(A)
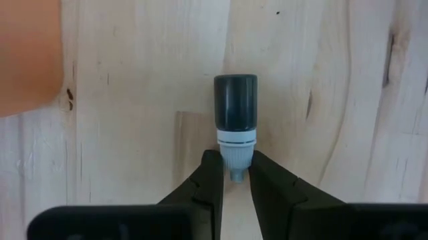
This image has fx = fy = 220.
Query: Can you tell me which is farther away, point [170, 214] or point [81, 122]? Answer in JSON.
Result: {"answer": "point [81, 122]"}
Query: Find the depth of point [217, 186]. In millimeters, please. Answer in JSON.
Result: {"answer_mm": 72}
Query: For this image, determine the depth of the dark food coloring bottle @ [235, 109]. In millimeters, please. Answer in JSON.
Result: {"answer_mm": 89}
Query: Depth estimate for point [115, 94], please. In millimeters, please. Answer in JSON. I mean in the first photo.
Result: {"answer_mm": 105}
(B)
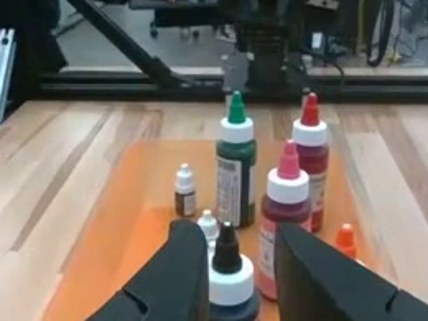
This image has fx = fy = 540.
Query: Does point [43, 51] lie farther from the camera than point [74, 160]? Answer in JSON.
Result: {"answer": true}
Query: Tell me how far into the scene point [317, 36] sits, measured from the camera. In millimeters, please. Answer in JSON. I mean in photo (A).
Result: {"answer_mm": 103}
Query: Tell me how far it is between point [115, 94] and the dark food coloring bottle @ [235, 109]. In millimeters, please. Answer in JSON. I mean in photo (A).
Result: {"answer_mm": 60}
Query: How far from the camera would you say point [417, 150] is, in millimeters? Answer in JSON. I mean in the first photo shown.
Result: {"answer_mm": 111}
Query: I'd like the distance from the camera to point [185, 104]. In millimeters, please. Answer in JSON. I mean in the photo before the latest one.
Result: {"answer_mm": 107}
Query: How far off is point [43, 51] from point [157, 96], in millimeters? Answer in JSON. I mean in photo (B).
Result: {"answer_mm": 192}
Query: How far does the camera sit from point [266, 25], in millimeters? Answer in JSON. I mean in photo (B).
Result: {"answer_mm": 755}
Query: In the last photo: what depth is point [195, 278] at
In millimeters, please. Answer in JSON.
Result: {"answer_mm": 79}
